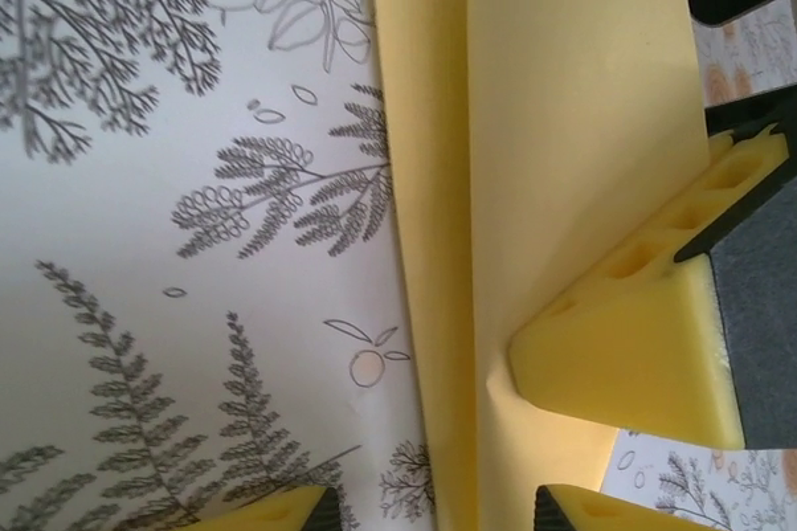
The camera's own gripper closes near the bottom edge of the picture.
**Tell me the along-axis distance from the gripper's tips to the sheet near (207, 344). I need it in centimeters. Reply in plain English.**
Approx. 0.9 cm.

**Gripper pointing at the yellow paper near (421, 33) with under 3.7 cm of offset from its axis?**
No.

**Where does the sheet near (207, 344) sit, left or right, with respect to the gripper? Reply in plain English.**
I'd say left.

**How far is the sheet near (207, 344) displaced vertically from the end effector's aim, in the end effector frame (centimeters)? Reply in plain English.**
Nudge it 2.9 cm up.

